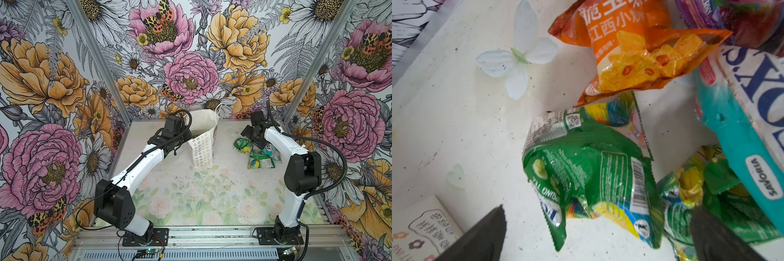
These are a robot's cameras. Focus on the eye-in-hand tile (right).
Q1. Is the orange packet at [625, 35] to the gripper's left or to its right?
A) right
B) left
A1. A) right

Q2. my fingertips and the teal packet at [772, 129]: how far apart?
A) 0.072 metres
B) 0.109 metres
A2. B) 0.109 metres

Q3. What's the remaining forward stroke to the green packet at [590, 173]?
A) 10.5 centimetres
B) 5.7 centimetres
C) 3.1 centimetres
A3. B) 5.7 centimetres

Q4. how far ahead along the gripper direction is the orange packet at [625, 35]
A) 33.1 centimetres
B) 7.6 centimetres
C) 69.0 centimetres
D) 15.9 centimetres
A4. B) 7.6 centimetres

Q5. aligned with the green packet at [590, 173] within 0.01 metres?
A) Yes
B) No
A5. B) No

